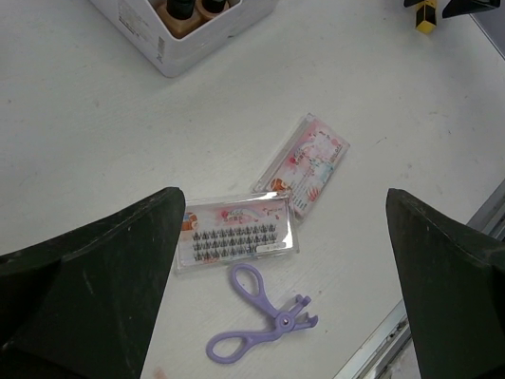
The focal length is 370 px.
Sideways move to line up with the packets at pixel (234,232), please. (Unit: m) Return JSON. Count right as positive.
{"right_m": -0.055}
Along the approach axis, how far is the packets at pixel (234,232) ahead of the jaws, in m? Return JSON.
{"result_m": 0.088}
